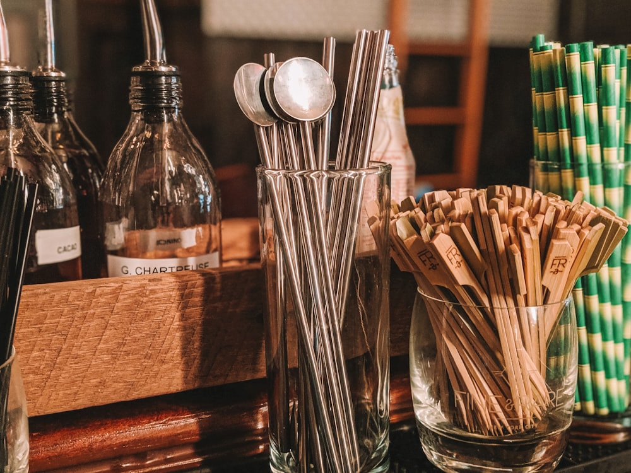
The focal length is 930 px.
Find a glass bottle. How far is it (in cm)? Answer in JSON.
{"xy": [393, 132], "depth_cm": 55.1}
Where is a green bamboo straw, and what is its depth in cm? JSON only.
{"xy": [588, 280], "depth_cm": 47.8}
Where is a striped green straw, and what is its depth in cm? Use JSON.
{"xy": [599, 200], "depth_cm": 47.9}
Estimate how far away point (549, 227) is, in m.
0.418
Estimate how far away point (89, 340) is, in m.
0.435
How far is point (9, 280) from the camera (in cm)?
38.0
